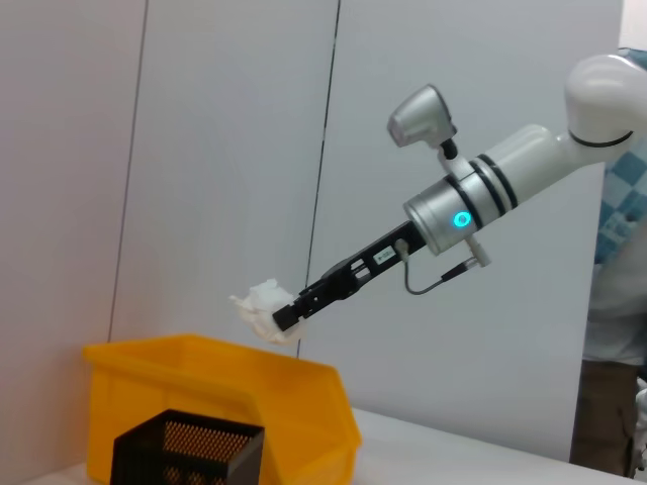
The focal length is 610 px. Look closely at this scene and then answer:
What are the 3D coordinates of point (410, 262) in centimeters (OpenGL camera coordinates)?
(13.5, -2.5, -88.7)

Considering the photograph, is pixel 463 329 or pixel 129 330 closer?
pixel 129 330

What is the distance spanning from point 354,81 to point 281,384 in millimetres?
511

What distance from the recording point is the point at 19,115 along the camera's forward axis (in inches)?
19.04

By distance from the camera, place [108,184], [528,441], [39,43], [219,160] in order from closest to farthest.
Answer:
1. [39,43]
2. [108,184]
3. [219,160]
4. [528,441]

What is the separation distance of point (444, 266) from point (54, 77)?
55.8 cm

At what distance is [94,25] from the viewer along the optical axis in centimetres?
53.9

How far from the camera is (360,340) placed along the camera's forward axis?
2.989 feet

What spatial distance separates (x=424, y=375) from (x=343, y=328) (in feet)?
0.444

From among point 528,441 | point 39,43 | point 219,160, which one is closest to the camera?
point 39,43

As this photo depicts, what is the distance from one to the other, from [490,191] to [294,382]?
0.252m

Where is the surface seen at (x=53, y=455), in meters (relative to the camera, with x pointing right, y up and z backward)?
(-0.232, -0.185, -0.547)

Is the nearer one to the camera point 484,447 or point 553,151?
point 553,151

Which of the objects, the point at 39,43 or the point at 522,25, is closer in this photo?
the point at 39,43

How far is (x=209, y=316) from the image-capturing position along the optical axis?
2.433 feet

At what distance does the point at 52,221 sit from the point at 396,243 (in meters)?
0.295

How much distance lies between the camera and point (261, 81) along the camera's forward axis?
0.787 metres

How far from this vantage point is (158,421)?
411 mm

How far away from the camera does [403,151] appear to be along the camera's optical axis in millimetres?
891

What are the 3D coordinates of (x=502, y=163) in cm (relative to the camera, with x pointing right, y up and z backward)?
(15.9, 7.0, -52.9)

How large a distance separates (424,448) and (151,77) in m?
0.529

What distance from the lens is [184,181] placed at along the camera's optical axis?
0.671m

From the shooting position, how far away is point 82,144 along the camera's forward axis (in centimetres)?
54.2
